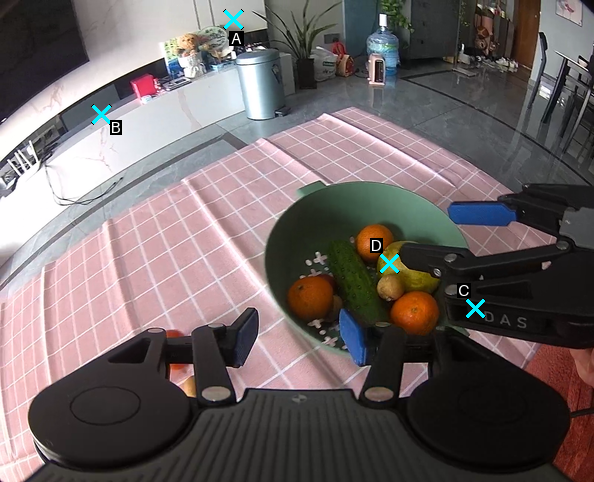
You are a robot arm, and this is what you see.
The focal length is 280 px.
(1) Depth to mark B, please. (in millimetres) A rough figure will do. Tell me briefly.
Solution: Mark B appears at a camera distance of 1221 mm.
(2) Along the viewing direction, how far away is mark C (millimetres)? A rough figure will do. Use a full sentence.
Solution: Relative to the camera, mark C sits at a depth of 97 mm.
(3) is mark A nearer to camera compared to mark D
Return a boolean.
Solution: False
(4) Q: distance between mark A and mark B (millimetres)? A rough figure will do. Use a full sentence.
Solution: Taking depth into account, mark A and mark B are 1033 mm apart.
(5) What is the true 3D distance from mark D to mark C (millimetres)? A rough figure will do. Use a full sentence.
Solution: The distance of mark D from mark C is about 164 mm.
